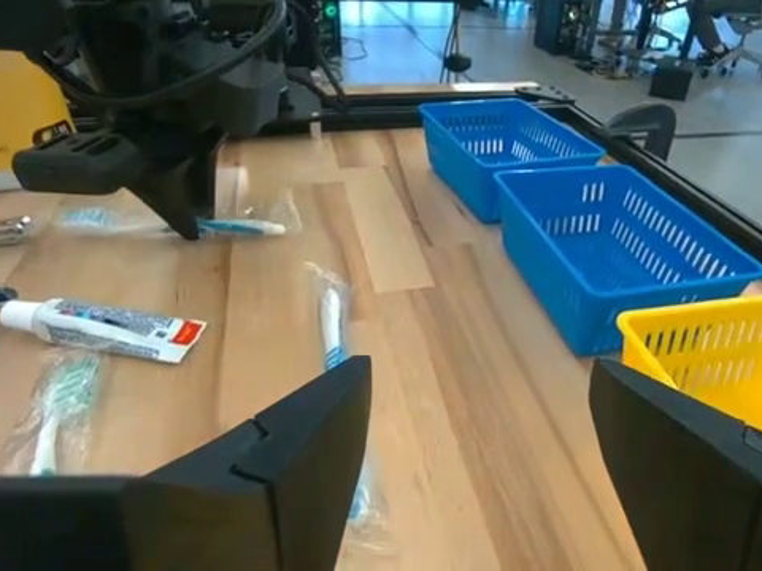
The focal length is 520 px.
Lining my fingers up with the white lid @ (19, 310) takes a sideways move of two hundred forty-four millimetres to the left.
